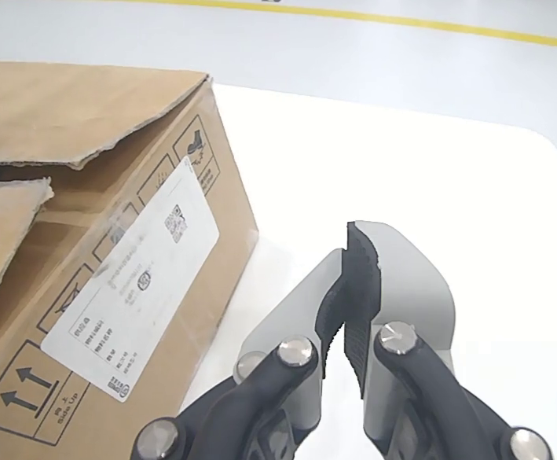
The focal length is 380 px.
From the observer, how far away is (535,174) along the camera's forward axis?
356mm

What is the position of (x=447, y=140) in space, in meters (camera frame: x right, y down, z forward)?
(0.190, -0.104, 0.408)

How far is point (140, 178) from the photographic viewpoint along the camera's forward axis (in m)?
0.206

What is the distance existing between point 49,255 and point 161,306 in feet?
0.253

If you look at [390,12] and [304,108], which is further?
[390,12]

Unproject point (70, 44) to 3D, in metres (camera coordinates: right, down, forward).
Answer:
(-1.021, -0.911, 2.063)

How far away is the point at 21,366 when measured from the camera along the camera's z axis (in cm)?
16.0

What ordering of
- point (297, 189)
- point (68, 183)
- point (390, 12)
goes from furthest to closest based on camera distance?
point (390, 12), point (297, 189), point (68, 183)

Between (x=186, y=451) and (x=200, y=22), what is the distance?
2364mm

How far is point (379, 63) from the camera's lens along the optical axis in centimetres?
166.8

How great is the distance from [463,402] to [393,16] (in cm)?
229.6

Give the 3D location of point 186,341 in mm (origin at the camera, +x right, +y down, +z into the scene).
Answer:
(-64, 79, 276)

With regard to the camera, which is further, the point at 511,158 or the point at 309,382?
the point at 511,158

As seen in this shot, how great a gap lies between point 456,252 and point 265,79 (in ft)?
5.013

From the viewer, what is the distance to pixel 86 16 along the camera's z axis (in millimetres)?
2290

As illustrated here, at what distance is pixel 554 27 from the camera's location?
1.711 meters

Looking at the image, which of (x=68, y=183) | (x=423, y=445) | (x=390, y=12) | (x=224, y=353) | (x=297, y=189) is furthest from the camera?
(x=390, y=12)

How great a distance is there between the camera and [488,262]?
296 mm

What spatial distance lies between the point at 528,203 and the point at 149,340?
1.138 ft

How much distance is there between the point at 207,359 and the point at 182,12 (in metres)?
2.347

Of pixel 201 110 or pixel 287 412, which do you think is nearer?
pixel 287 412

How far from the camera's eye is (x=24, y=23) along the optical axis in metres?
2.298

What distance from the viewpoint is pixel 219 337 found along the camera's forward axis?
32.2cm
